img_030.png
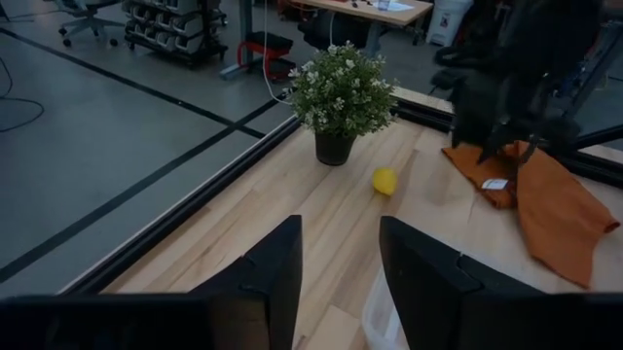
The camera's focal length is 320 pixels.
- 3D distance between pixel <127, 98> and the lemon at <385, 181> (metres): 2.66
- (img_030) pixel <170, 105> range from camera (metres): 2.52
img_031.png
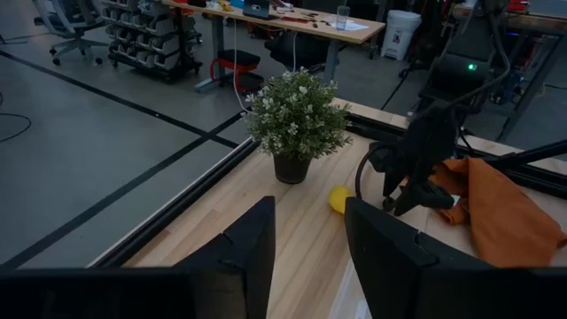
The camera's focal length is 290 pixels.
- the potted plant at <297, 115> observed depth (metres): 0.47
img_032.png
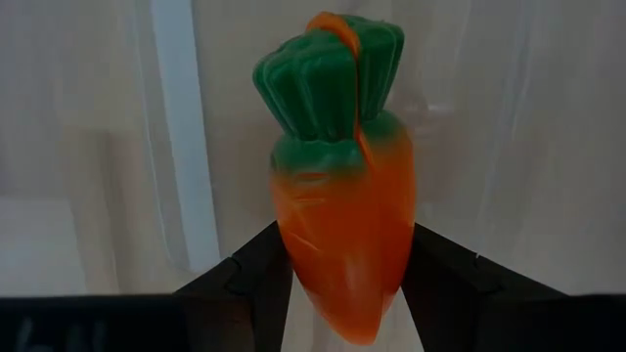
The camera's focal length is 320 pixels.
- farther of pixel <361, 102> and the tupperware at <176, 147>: tupperware at <176, 147>
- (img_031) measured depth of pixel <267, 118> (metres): 0.49
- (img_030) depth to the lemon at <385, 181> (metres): 0.56
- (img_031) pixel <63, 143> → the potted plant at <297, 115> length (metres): 2.34
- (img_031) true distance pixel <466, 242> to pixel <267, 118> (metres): 0.41
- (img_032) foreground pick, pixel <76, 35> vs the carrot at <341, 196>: carrot at <341, 196>
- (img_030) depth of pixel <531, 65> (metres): 0.32
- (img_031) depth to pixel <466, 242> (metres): 0.50
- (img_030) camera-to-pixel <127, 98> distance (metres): 2.54
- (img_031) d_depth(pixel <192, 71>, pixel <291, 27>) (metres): 1.24
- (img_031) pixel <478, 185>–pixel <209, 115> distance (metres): 2.36
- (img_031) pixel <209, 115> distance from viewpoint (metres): 2.61
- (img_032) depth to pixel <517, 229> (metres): 0.12
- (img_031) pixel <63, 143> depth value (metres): 2.11
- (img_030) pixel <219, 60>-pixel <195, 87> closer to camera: pixel <195, 87>
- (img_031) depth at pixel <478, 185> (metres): 0.55
